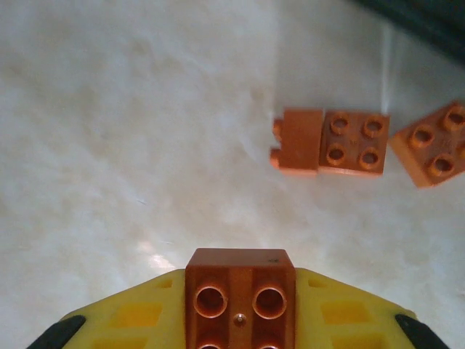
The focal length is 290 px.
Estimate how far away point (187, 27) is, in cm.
19.7
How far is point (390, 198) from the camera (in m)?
0.157
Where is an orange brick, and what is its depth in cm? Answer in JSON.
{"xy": [354, 136], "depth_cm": 14.6}
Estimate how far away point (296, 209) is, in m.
0.169
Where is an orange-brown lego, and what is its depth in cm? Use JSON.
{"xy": [240, 290], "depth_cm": 7.6}
